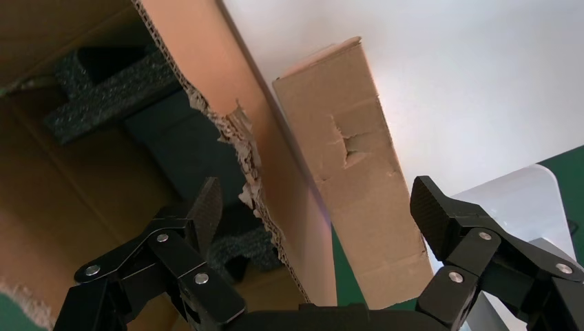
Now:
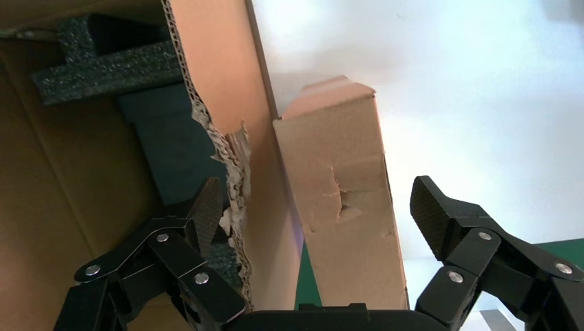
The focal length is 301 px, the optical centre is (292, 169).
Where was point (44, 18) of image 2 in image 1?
[40, 64]
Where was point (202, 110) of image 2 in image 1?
[198, 97]
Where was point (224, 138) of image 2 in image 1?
[224, 118]
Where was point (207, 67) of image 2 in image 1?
[193, 59]
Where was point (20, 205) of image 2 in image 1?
[65, 238]
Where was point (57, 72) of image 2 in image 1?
[64, 111]
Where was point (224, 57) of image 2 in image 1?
[207, 49]
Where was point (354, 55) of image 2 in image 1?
[329, 18]
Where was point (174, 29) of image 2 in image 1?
[153, 28]
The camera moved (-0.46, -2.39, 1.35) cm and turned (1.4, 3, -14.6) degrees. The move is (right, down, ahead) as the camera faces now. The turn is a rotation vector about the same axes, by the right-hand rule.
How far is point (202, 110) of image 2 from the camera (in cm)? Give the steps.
Match in image 1: (198, 97)
Lens distortion: small
Corrected for the turn = (198, 97) rotated by (-1.4, -3, 14.6) degrees = (202, 80)
Parallax in y = 80 - 110 = -30 px
Pixels from centre = 80 - 169 = -89 px
Depth = (focal length * move down - pixels from centre * move ahead) / parallax = (301 * (-2.39) - (-89) * 1.35) / (-30) = (-719.39 - (-120.15)) / (-30) = -599.24 / (-30) = 20.0 cm
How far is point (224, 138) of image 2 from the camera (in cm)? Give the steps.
Match in image 1: (224, 118)
Lens distortion: small
Corrected for the turn = (224, 118) rotated by (-1.4, -3, 14.6) degrees = (222, 107)
Parallax in y = 107 - 138 = -31 px
Pixels from centre = 107 - 169 = -62 px
Depth = (focal length * move down - pixels from centre * move ahead) / parallax = (301 * (-2.39) - (-62) * 1.35) / (-31) = (-719.39 - (-83.7)) / (-31) = -635.69 / (-31) = 20.5 cm
